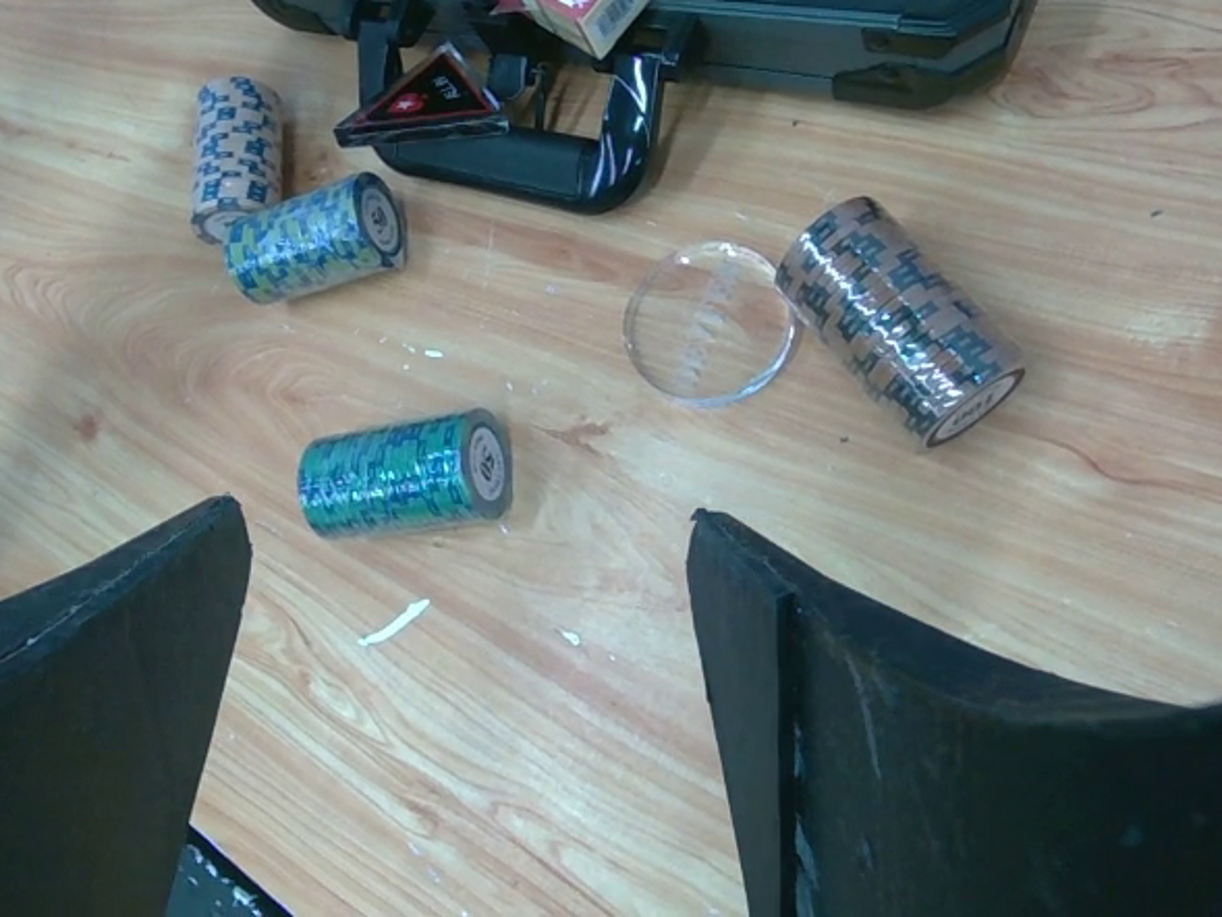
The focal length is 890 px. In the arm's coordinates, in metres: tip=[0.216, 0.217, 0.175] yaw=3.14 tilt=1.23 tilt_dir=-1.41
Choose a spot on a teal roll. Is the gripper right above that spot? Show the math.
Teal roll: pixel (322, 241)
Going straight down, the gripper lands at: (701, 610)
Offset right in the image ≈ -0.130 m
Offset up in the image ≈ 0.147 m
Image right, in the arm's axes = (cos(yaw), sin(yaw)) = (cos(3.14), sin(3.14)) = (-1.000, 0.002)
Image up, in the arm's axes = (-sin(yaw), cos(yaw)) = (-0.002, -1.000)
Move = offset right × image right + offset up × image up = -0.130 × (-1.000, 0.002) + 0.147 × (-0.002, -1.000) = (0.130, -0.147) m
Goal = tip + move = (0.216, 0.217) + (0.130, -0.147) = (0.346, 0.070) m
Distance to move = √(0.130² + (-0.147)²) = 0.196 m
Lined up (within 0.02 m)? 0.196 ≥ 0.02, so no
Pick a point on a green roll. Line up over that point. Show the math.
Green roll: pixel (413, 476)
Going straight down, the gripper lands at: (701, 610)
Offset right in the image ≈ -0.084 m
Offset up in the image ≈ 0.045 m
Image right, in the arm's axes = (cos(yaw), sin(yaw)) = (cos(3.14), sin(3.14)) = (-1.000, 0.002)
Image up, in the arm's axes = (-sin(yaw), cos(yaw)) = (-0.002, -1.000)
Move = offset right × image right + offset up × image up = -0.084 × (-1.000, 0.002) + 0.045 × (-0.002, -1.000) = (0.084, -0.045) m
Goal = tip + move = (0.216, 0.217) + (0.084, -0.045) = (0.300, 0.172) m
Distance to move = √(0.084² + (-0.045)²) = 0.095 m
Lined up before the move (within 0.02 m)? 0.095 ≥ 0.02, so no
